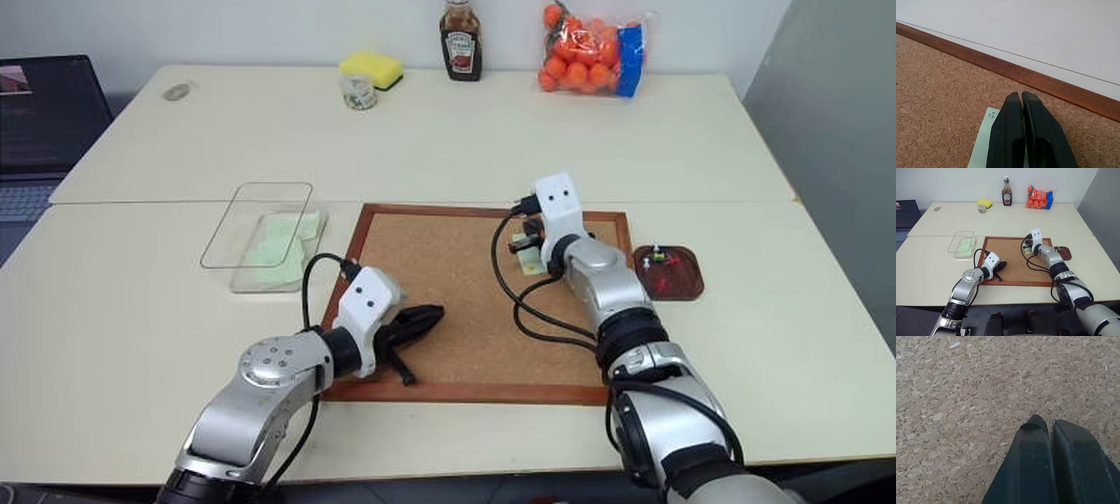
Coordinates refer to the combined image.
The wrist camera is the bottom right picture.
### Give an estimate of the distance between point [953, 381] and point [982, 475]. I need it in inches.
1.6

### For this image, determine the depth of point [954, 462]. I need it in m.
0.107

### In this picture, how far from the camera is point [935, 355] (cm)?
13.5

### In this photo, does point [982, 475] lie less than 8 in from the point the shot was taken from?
Yes.

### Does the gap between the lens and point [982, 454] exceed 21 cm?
No.

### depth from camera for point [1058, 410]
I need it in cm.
11.4

